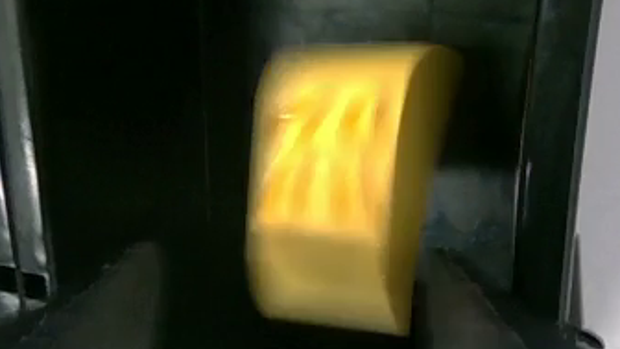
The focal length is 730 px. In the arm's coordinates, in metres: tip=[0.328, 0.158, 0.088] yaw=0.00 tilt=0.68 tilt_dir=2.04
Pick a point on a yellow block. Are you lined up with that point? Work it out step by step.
Yellow block: pixel (351, 117)
Where the gripper would land, going straight down: (336, 219)
Gap right in the picture: about 0.001 m
Gap up in the picture: about 0.024 m
Picture right, in the arm's axes = (cos(yaw), sin(yaw)) = (cos(0.00), sin(0.00)) = (1.000, 0.000)
Picture up, in the arm's axes = (-sin(yaw), cos(yaw)) = (0.000, 1.000)
Move = gap right * picture right + gap up * picture up = 0.001 * (1.000, 0.000) + 0.024 * (0.000, 1.000) = (0.001, 0.024) m
Target = tip + move = (0.328, 0.158) + (0.001, 0.024) = (0.329, 0.182) m
Distance to move = sqrt(0.001^2 + 0.024^2) = 0.024 m
Lined up (within 0.02 m)? 0.024 >= 0.02, so no
